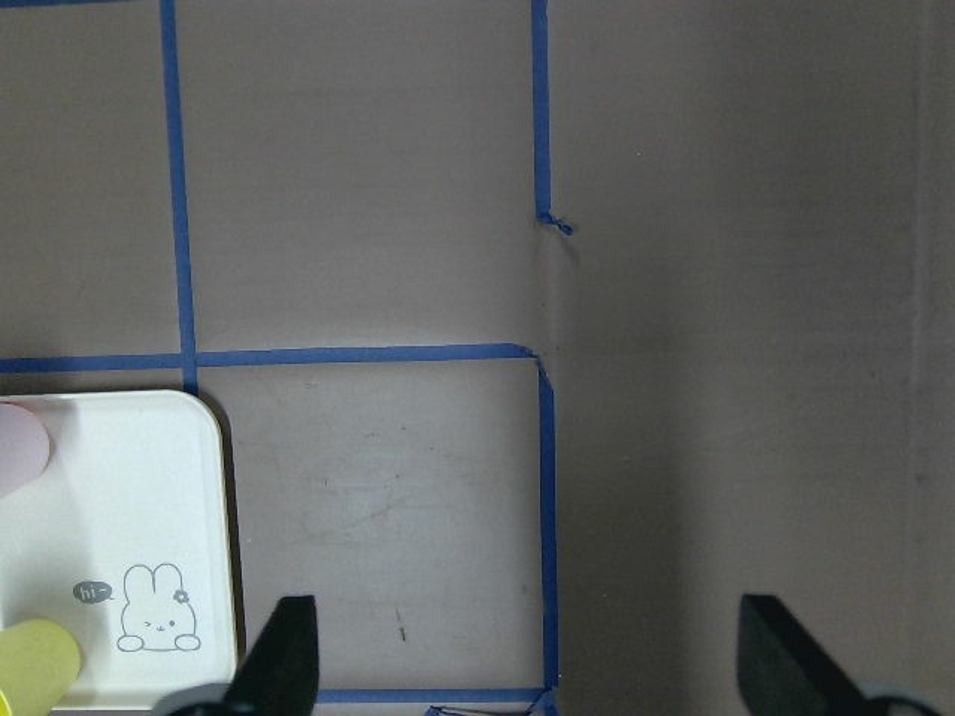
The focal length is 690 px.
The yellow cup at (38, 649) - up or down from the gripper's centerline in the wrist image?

down

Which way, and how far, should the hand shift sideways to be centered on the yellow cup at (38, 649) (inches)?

left 11.9

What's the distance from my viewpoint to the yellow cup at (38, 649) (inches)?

17.6

